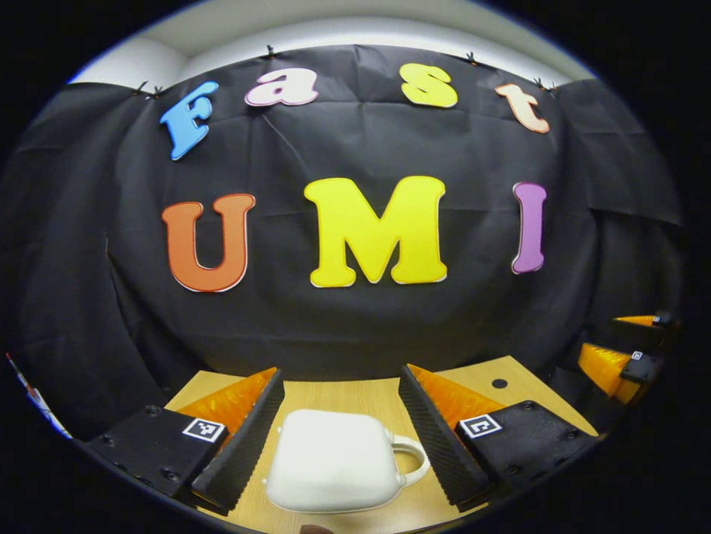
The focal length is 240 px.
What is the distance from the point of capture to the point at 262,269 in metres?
0.54

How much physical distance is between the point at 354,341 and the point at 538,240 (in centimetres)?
61.9

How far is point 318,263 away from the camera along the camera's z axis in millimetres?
536

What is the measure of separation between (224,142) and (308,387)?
2.649ft

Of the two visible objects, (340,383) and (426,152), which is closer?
(426,152)

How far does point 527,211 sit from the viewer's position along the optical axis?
1.700 feet

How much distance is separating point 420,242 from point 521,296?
36.6cm

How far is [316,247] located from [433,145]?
418 mm

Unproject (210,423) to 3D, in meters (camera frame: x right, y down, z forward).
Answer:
(-0.056, 0.070, 0.059)

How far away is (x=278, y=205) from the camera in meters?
0.52

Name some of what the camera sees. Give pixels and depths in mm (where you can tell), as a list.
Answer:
- small white suitcase (335, 460)
- wooden table (361, 397): 519 mm

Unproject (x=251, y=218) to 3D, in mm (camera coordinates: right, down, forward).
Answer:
(-252, -135, 521)

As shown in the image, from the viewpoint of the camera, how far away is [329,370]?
579 mm

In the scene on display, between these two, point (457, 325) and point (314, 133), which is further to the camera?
point (457, 325)

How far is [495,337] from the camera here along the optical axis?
0.58 meters

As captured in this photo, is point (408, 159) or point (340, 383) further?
point (340, 383)

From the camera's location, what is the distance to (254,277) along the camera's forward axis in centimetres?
53.9

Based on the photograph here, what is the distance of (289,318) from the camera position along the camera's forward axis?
554 mm
